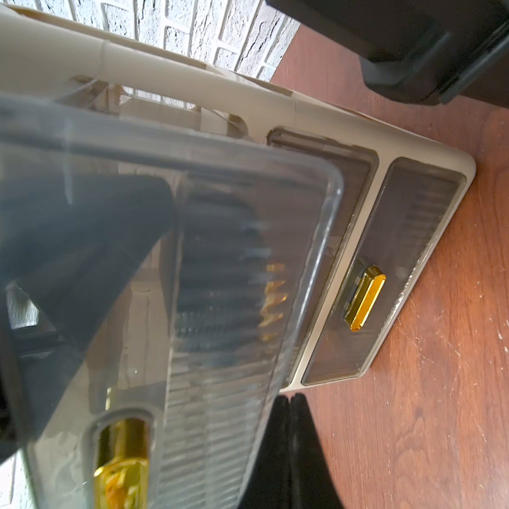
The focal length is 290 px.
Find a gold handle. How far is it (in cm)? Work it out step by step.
Position in the image: (373, 278)
Edges: (349, 327), (378, 267)
Size in pixels = √((378 − 349)² + (327 − 267)²) = 67 px
Real size ≈ 4.8 cm
Depth = focal length × real size ÷ size in pixels = 290 × 4.8 ÷ 67 = 20.8 cm
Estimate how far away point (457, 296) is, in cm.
20.0
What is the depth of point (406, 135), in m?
0.155
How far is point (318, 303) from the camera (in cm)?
19.5
